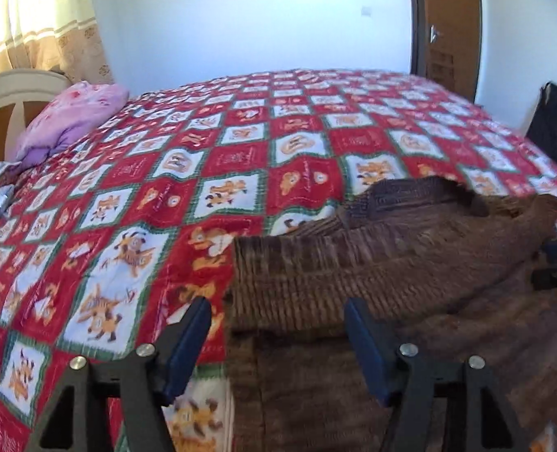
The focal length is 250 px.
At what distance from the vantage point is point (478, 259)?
148 millimetres

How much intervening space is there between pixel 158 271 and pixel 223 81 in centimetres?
102.8

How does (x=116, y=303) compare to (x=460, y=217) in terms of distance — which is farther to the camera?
(x=460, y=217)

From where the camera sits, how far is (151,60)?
1.555 metres

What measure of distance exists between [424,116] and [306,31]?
66.55 inches

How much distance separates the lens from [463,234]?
0.616ft

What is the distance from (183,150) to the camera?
0.398m

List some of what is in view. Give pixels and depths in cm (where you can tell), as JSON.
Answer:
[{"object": "brown sweater", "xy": [386, 276], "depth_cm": 16.6}, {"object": "red blanket", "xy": [153, 170], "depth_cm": 35.5}, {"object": "pink pillow", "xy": [72, 121]}]

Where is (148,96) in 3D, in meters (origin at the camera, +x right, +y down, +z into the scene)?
(-0.646, -0.656, 1.005)

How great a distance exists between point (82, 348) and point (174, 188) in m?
0.237

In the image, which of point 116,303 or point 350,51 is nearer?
point 116,303

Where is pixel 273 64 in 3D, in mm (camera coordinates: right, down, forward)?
(-40, -1312, 1716)

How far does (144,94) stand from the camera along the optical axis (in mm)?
1127

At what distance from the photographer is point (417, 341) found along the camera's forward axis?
0.126m

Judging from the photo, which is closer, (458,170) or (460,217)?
(460,217)

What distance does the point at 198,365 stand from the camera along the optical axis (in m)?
0.148

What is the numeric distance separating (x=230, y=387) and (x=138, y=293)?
120 millimetres

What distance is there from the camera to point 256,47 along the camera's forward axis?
1.610 metres
